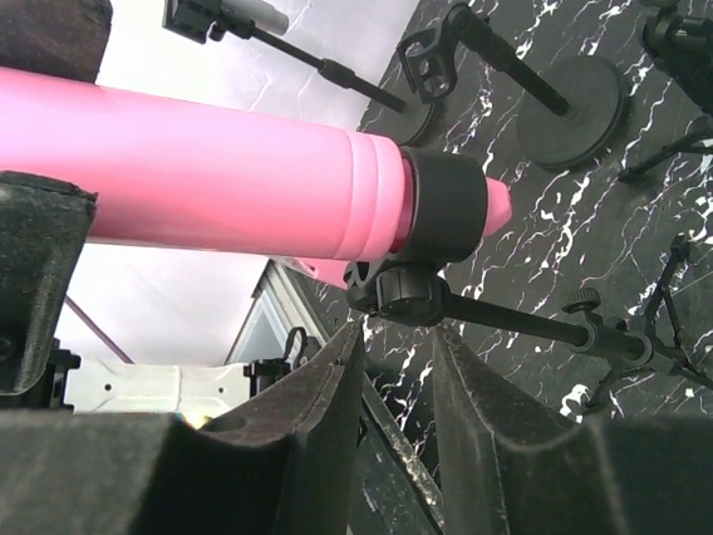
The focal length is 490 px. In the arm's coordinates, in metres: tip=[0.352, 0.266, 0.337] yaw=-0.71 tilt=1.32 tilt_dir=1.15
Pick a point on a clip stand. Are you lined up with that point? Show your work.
Clip stand: at (573, 117)
Going straight down, the gripper lands at: (397, 332)
Offset right in the picture ≈ -0.076 m (measured in the arm's xy plane; from this camera angle, the point appears right of the landing spot)
Offset up in the picture ≈ 0.258 m
Picture right, in the arm's axes = (cos(yaw), sin(yaw)) = (cos(-0.71), sin(-0.71)) = (0.758, -0.652)
Picture up, in the arm's axes = (-sin(yaw), cos(yaw)) = (0.652, 0.758)
Move = offset right × picture right + offset up × picture up = -0.076 × (0.758, -0.652) + 0.258 × (0.652, 0.758) = (0.111, 0.245) m
New position = tip + move = (0.352, 0.266) + (0.111, 0.245) = (0.463, 0.511) m
Distance to move = √(0.111² + 0.245²) = 0.269 m
Lined up (within 0.02 m)? 0.269 ≥ 0.02, so no
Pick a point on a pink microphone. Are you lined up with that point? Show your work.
Pink microphone: at (185, 175)
Going straight down, the gripper lands at: (397, 332)
Offset right in the picture ≈ 0.018 m (measured in the arm's xy plane; from this camera angle, the point appears left of the landing spot)
Offset up in the picture ≈ 0.018 m
Picture right, in the arm's axes = (cos(yaw), sin(yaw)) = (cos(-0.71), sin(-0.71)) = (0.758, -0.652)
Picture up, in the arm's axes = (-sin(yaw), cos(yaw)) = (0.652, 0.758)
Move = offset right × picture right + offset up × picture up = 0.018 × (0.758, -0.652) + 0.018 × (0.652, 0.758) = (0.025, 0.002) m
New position = tip + move = (0.352, 0.266) + (0.025, 0.002) = (0.377, 0.268) m
Distance to move = √(0.025² + 0.002²) = 0.025 m
Lined up (within 0.02 m)? 0.025 ≥ 0.02, so no
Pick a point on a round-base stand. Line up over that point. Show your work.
Round-base stand: at (568, 142)
Going straight down, the gripper lands at: (397, 332)
Offset right in the picture ≈ -0.084 m (measured in the arm's xy plane; from this camera angle, the point appears right of the landing spot)
Offset up in the picture ≈ 0.235 m
Picture right, in the arm's axes = (cos(yaw), sin(yaw)) = (cos(-0.71), sin(-0.71)) = (0.758, -0.652)
Picture up, in the arm's axes = (-sin(yaw), cos(yaw)) = (0.652, 0.758)
Move = offset right × picture right + offset up × picture up = -0.084 × (0.758, -0.652) + 0.235 × (0.652, 0.758) = (0.090, 0.233) m
New position = tip + move = (0.352, 0.266) + (0.090, 0.233) = (0.442, 0.499) m
Distance to move = √(0.090² + 0.233²) = 0.250 m
Lined up already (within 0.02 m)? 0.250 ≥ 0.02, so no
